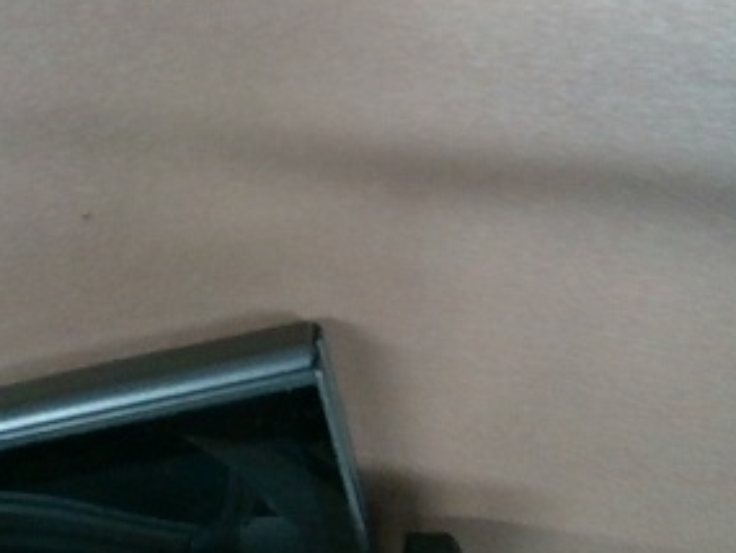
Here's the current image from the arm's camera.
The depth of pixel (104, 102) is 0.14 m.
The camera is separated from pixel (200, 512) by 0.14 m.
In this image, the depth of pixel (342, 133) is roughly 0.14 m.
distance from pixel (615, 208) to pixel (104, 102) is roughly 0.07 m
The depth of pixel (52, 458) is 0.14 m.
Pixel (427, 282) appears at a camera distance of 0.15 m.
